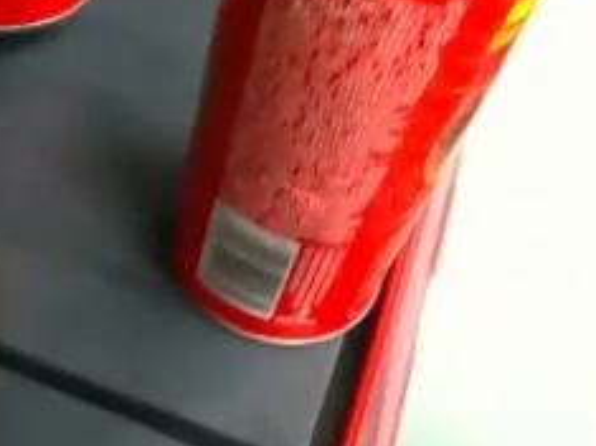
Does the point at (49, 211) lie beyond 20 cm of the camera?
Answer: Yes
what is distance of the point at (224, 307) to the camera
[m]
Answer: 0.236 m
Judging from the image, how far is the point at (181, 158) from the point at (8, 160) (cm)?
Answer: 5.5 cm
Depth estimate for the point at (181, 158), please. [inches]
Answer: 11.1 in
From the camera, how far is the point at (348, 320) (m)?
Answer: 0.243 m
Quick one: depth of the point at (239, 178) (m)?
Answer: 0.204 m
